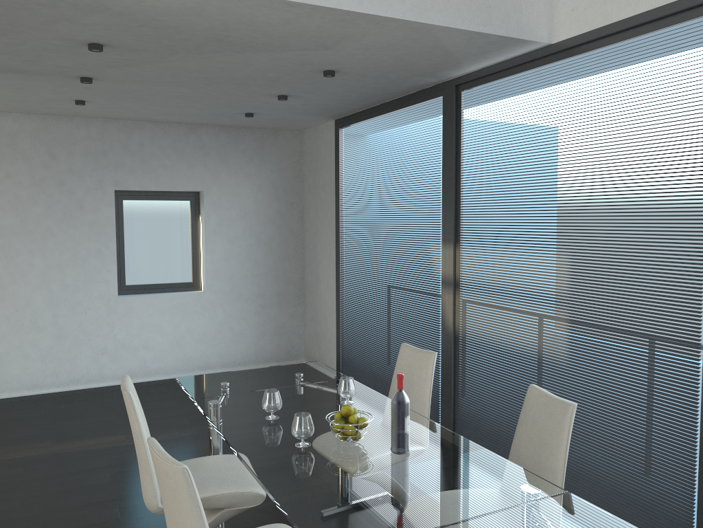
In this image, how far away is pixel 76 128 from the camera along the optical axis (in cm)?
597

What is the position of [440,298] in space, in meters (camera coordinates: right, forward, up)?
(0.68, 4.67, -0.27)

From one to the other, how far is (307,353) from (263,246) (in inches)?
53.3

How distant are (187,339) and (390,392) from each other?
142 inches

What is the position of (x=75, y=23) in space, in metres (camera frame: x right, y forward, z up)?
(-1.42, 3.12, 1.23)

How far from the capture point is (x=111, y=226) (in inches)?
243

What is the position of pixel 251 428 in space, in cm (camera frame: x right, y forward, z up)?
(-46, 279, -75)

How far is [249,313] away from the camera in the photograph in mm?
6878

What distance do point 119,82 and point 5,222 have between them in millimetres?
2213

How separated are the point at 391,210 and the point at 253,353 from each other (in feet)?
8.71

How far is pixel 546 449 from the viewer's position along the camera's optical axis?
8.07 ft

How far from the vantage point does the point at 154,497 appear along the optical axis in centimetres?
263

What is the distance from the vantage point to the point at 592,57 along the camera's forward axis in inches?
131

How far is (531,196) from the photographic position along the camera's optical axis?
12.4ft

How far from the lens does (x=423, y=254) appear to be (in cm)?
486

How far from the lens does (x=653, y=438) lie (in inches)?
119

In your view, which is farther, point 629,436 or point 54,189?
point 54,189

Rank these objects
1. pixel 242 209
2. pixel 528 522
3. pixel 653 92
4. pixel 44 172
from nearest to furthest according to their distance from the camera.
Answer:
pixel 528 522, pixel 653 92, pixel 44 172, pixel 242 209

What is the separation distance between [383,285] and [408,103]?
159cm

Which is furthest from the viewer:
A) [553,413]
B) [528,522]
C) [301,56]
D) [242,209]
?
[242,209]

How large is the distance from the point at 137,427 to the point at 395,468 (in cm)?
113

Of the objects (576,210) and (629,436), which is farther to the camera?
(576,210)

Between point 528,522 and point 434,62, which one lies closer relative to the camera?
point 528,522
